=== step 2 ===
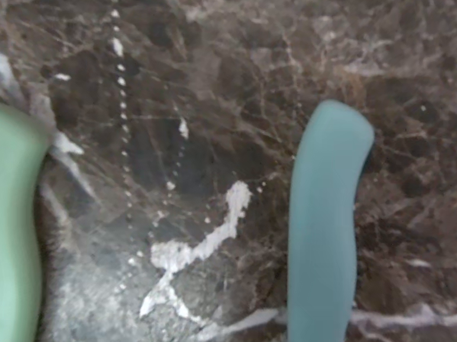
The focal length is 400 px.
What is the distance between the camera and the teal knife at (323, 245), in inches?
It's 4.1 in away.
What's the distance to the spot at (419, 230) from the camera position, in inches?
Maybe 4.2 in.
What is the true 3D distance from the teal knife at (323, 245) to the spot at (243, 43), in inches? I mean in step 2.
It's about 2.2 in.
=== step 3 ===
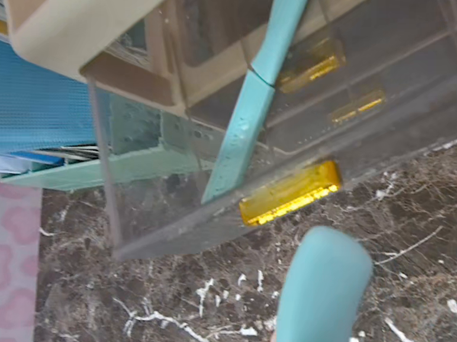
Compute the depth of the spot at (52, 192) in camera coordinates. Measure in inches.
The camera is 27.8 in from the spot at (52, 192).
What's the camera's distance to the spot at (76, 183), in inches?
About 24.2 in.
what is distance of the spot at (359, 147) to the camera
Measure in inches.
I'd say 5.8 in.
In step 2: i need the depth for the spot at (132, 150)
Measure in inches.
Estimated at 4.6 in.
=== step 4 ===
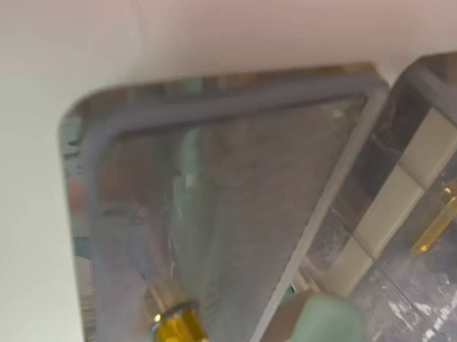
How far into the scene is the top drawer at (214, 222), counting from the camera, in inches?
Maybe 3.8 in.
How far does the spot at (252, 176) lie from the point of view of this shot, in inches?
Roughly 3.6 in.
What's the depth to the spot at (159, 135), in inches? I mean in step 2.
Approximately 4.6 in.
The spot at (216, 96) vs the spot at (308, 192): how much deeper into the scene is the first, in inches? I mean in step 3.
Something like 4.0 in.
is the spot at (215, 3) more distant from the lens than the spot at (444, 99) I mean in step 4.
No
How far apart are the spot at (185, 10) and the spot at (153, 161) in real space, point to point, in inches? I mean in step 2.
My estimate is 1.5 in.
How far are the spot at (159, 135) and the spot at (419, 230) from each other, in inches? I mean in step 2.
3.1 in or so.
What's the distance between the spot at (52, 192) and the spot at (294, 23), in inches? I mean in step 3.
I'd say 23.1 in.
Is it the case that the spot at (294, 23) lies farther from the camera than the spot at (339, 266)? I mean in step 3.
Yes
